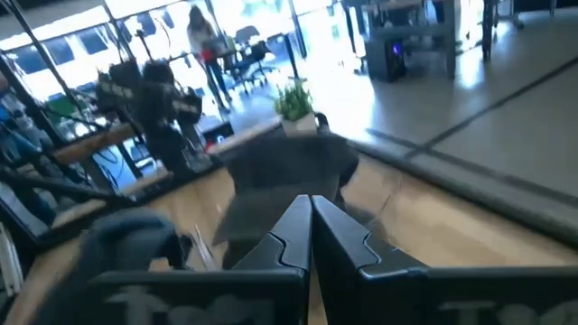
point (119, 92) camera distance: 1.8ft.
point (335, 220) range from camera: 0.3ft.
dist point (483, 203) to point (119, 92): 2.1ft.
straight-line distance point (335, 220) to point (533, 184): 6.4ft.
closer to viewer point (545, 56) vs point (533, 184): Point (533, 184).
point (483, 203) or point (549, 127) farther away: Point (549, 127).
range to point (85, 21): 8.4ft.
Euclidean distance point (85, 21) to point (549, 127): 12.2ft.
